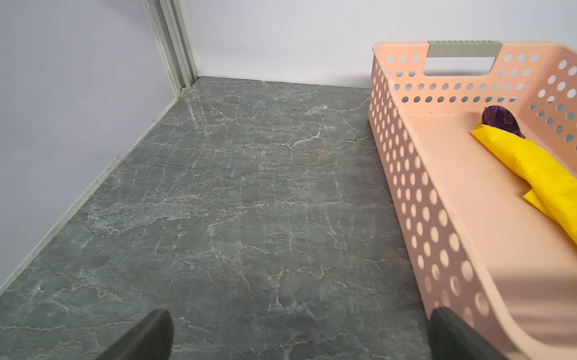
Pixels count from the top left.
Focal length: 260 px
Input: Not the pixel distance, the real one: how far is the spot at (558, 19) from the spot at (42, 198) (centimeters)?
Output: 62.3cm
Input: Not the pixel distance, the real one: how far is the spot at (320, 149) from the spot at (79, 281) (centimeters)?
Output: 24.5cm
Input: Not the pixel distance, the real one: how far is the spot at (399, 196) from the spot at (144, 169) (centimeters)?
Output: 26.7cm
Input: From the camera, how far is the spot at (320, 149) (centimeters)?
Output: 29.9cm
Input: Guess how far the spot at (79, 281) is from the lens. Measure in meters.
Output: 0.208m
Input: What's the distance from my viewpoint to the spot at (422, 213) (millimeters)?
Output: 167mm
